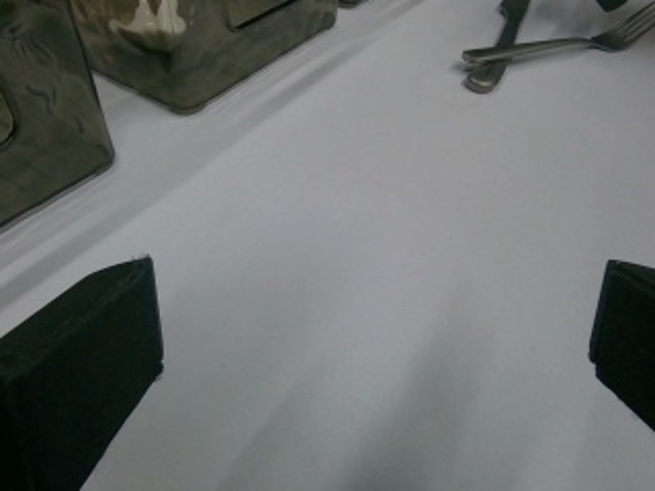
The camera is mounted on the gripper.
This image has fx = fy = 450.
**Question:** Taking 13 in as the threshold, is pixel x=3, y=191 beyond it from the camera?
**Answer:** No.

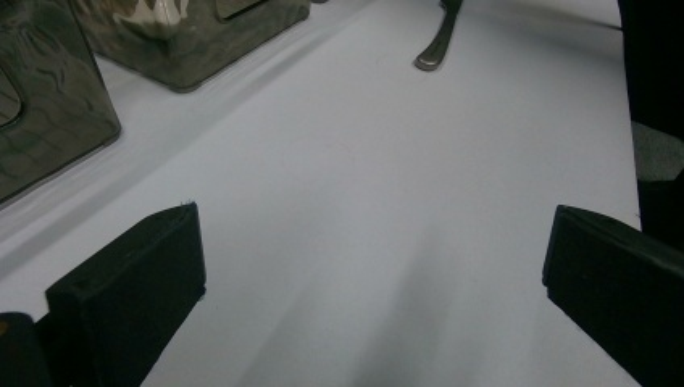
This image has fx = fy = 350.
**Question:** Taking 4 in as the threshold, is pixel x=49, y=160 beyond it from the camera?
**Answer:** Yes.

